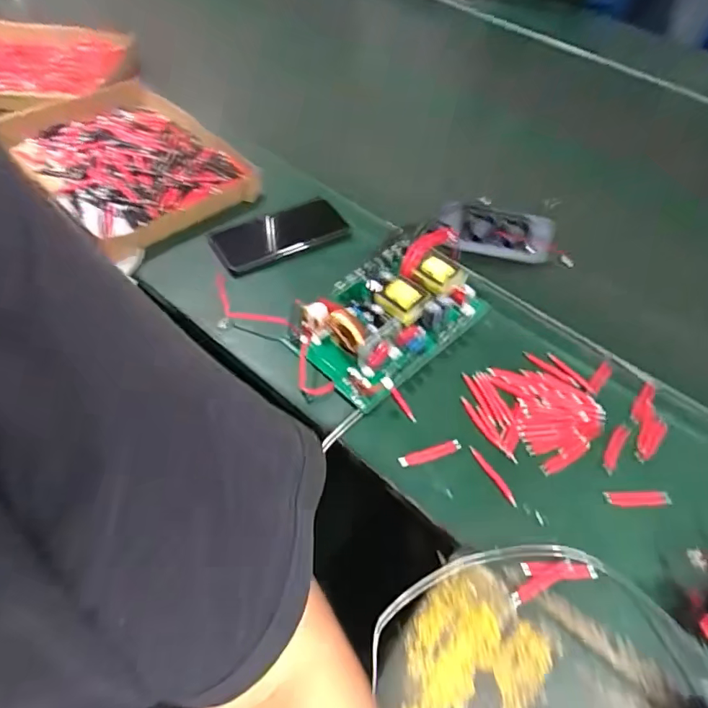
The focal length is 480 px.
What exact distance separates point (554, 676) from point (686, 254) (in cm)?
128.4

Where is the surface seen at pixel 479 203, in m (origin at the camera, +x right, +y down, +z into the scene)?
(0.153, -0.183, 0.584)

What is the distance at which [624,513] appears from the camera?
0.420 m

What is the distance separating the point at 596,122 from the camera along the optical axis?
1.320 metres

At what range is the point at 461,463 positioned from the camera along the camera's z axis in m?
0.441

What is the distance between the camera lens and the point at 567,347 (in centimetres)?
52.9

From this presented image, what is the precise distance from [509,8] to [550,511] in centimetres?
147.3

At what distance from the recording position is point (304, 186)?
66.9 cm

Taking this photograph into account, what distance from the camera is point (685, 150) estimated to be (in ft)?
4.522

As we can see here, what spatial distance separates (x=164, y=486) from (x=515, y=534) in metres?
0.336

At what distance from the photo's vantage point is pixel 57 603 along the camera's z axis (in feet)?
0.399

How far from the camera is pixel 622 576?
388 mm

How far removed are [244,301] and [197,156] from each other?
23.9 centimetres

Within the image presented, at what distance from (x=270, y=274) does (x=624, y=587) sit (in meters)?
0.472

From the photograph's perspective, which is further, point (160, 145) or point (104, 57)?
point (104, 57)

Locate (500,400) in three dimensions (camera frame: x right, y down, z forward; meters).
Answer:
(0.147, 0.047, 0.481)

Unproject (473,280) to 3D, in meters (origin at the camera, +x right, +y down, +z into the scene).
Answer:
(0.145, -0.090, 0.581)

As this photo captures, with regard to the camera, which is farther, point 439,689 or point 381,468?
point 381,468

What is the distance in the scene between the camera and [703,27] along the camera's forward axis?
6.809 feet

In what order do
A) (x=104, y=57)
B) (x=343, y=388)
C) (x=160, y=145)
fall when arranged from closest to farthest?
(x=343, y=388) → (x=160, y=145) → (x=104, y=57)

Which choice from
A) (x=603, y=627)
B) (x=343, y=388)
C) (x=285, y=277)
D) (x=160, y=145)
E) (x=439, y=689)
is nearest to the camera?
(x=439, y=689)

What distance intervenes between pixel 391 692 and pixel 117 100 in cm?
82.3

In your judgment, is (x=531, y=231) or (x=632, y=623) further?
(x=531, y=231)
